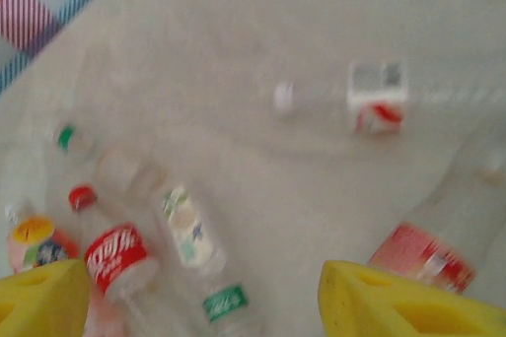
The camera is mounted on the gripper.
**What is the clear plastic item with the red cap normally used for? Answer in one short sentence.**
It is used to hold a drink.

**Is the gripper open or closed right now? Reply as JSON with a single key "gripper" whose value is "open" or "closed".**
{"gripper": "open"}

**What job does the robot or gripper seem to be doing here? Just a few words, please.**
Picking up plastic bottles

**How far do the fingertips need to slide left or right to match up with the cola bottle near (113, 257) (metres)?**
0.081 metres to the left or so.

**How much more must the gripper move forward for its fingers to be level with the cola bottle near (113, 257) (metres)?**
Around 0.208 metres to go.

